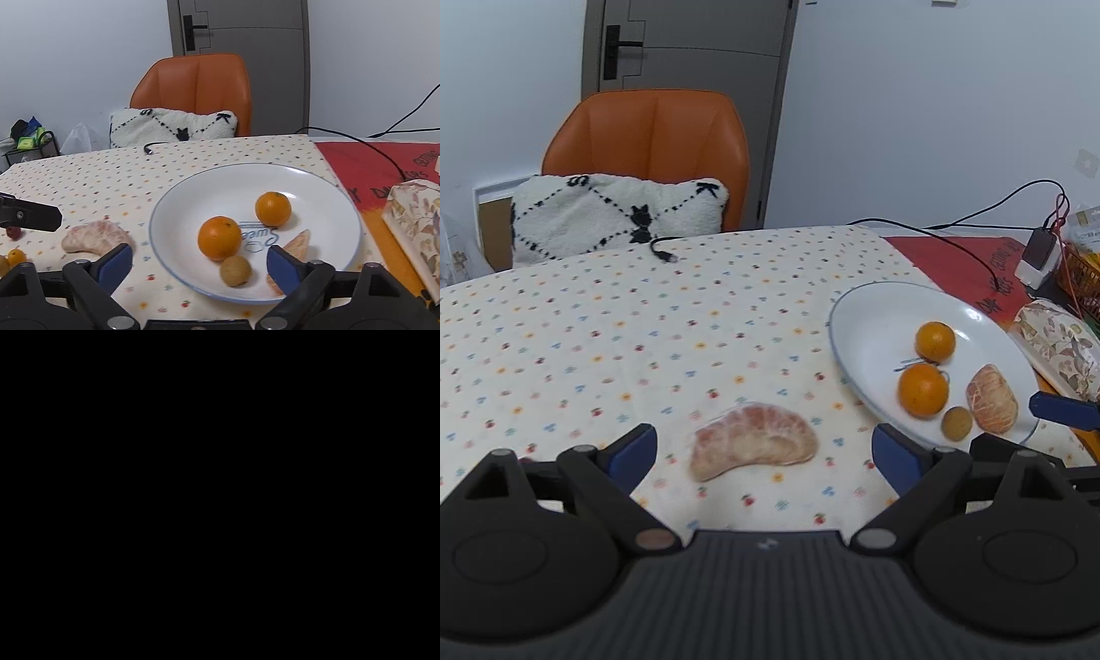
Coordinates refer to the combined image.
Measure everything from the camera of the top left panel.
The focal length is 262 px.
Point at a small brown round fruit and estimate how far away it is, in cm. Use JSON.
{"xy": [235, 270], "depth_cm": 20.6}
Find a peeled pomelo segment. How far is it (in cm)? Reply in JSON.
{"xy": [297, 243], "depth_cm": 20.7}
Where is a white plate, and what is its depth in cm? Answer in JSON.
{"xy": [323, 196], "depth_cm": 27.0}
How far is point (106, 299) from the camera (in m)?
0.065
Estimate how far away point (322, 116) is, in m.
1.450
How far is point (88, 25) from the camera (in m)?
1.404
